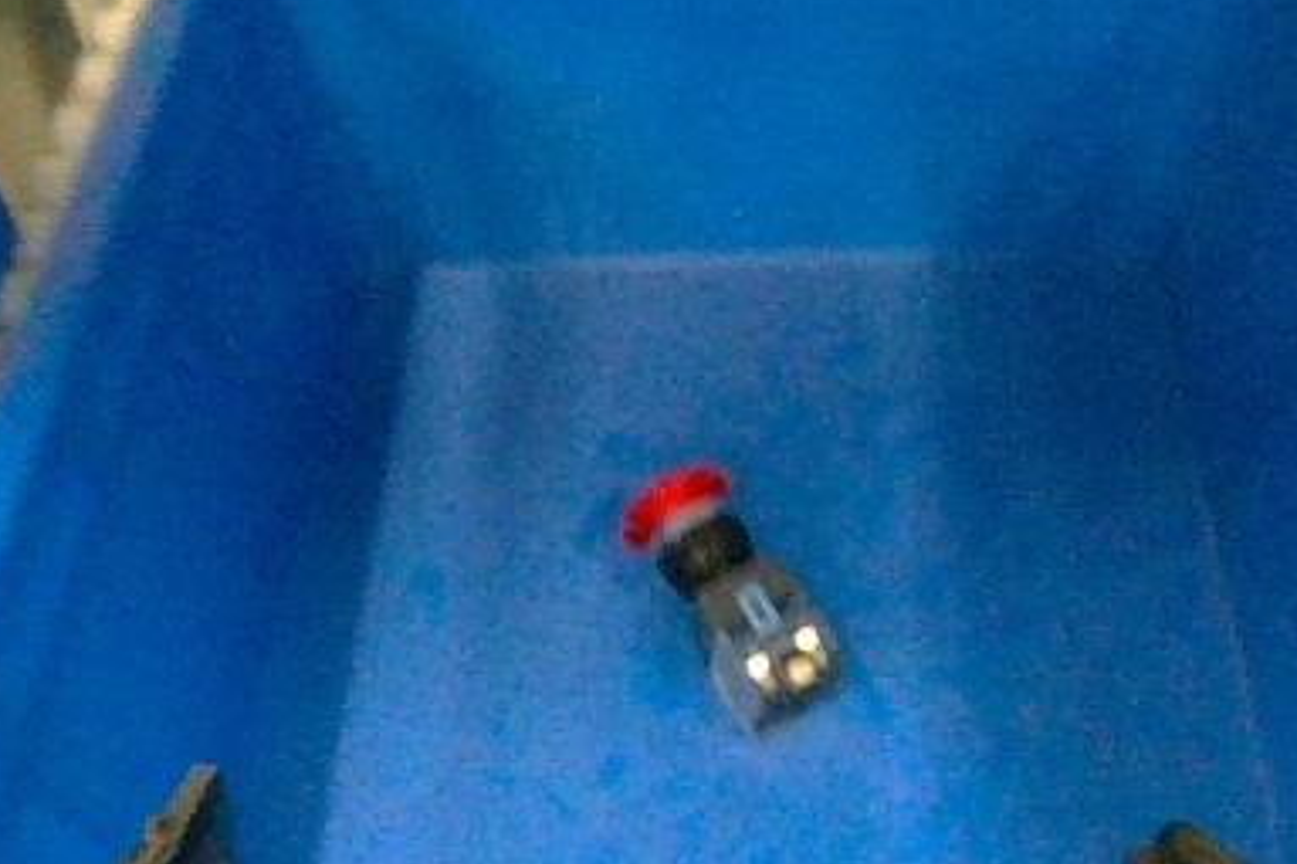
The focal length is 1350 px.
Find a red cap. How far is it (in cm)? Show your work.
Position in the image: (699, 482)
Opposite edges: (625, 528), (723, 467)
Apparent span = √((723 − 625)² + (528 − 467)²) = 115 px
Physical span ≈ 3.6 cm
Distance from the camera = focal length × physical span / apparent span = 1350 × 3.6 / 115 = 42.3 cm
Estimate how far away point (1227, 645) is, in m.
0.408
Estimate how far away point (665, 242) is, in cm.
52.4
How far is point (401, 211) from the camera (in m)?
0.521
